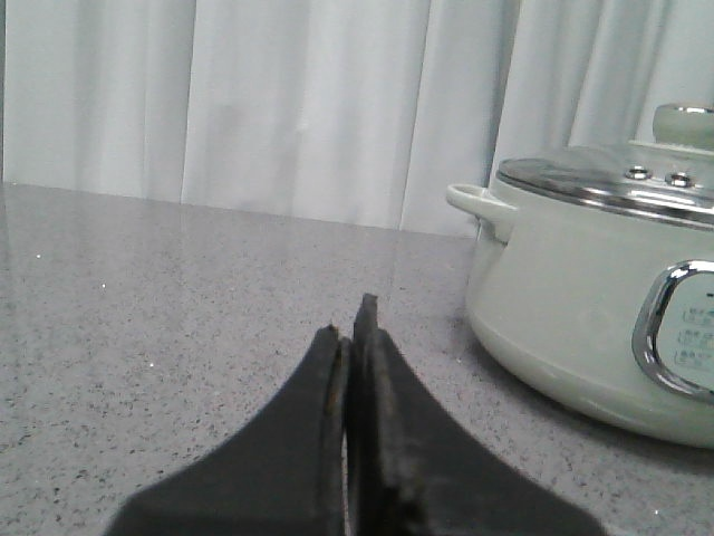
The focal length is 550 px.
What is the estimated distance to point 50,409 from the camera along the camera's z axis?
290mm

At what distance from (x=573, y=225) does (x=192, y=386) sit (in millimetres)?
242

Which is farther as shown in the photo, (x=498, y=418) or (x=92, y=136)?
(x=92, y=136)

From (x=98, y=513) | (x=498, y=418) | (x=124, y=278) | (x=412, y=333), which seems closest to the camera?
(x=98, y=513)

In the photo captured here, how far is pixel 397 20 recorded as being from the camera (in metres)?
0.714

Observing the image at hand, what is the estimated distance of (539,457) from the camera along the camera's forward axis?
0.299m

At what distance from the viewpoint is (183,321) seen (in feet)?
1.350

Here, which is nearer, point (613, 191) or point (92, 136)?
point (613, 191)

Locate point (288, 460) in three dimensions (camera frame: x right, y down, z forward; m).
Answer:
(-0.009, 0.027, 0.068)

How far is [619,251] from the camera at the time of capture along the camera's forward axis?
30.0 centimetres

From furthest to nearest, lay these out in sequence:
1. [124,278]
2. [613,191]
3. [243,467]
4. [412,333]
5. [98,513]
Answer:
[124,278] → [412,333] → [613,191] → [98,513] → [243,467]

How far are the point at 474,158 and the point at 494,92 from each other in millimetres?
92

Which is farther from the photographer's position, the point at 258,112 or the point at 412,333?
the point at 258,112

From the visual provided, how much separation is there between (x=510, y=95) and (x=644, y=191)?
465mm

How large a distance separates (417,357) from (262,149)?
0.459 metres

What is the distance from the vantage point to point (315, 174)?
2.554 ft

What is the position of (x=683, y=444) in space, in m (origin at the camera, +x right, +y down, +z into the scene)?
(0.194, 0.120, 0.328)

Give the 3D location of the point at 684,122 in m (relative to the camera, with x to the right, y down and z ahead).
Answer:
(0.214, -0.079, 0.361)

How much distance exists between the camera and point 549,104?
2.444 ft

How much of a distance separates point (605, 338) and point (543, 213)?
7.9 centimetres

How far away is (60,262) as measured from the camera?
0.503 m

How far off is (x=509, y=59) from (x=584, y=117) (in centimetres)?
12.9

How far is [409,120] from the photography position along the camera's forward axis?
74.9 cm
